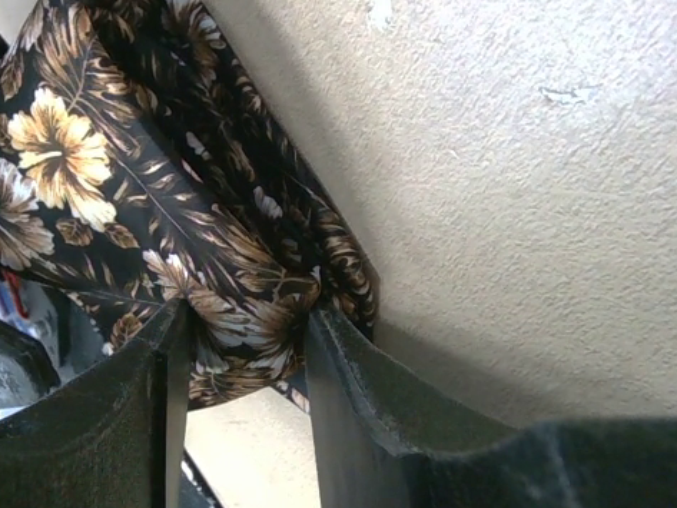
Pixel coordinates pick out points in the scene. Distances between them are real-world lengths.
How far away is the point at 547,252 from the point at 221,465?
19.0 centimetres

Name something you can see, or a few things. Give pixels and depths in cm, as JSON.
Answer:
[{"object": "floral cloth", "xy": [110, 163], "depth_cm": 12.2}]

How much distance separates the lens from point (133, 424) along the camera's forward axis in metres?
0.072

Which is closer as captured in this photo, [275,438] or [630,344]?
[630,344]

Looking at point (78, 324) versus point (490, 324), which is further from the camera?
point (78, 324)

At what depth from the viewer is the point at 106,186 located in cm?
12.4

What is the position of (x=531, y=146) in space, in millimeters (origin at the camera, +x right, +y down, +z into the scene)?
(29, -17, 100)

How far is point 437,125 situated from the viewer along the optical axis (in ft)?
0.364

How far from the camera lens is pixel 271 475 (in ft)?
0.719

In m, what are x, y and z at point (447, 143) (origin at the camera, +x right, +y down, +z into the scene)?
(0.018, -0.019, 0.111)

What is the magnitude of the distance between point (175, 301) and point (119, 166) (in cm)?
3.1

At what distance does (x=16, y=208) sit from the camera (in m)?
0.134

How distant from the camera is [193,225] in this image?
12.2 centimetres

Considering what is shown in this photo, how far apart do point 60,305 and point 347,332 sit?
263mm

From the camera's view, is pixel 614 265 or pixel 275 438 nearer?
pixel 614 265

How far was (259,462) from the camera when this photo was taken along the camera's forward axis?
0.222 m

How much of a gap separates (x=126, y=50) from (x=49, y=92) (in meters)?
0.018

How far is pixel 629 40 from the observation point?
84 mm
